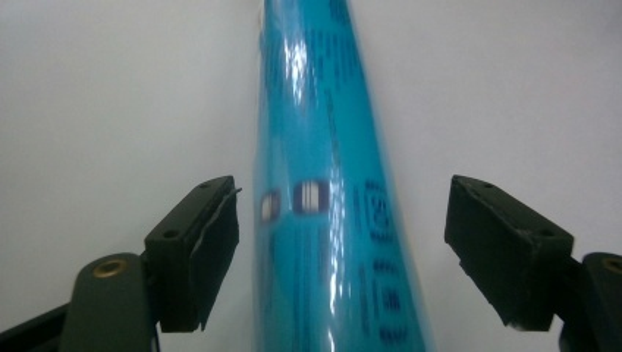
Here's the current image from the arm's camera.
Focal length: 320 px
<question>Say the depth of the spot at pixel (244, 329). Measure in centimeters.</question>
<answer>about 12.9cm</answer>
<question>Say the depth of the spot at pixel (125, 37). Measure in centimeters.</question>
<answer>about 22.0cm</answer>
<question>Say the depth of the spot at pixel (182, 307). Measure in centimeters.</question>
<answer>about 6.3cm</answer>
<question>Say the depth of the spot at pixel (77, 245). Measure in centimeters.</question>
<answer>about 14.3cm</answer>
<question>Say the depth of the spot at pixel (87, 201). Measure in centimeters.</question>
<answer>about 15.4cm</answer>
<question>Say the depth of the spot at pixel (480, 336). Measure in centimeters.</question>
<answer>about 13.3cm</answer>
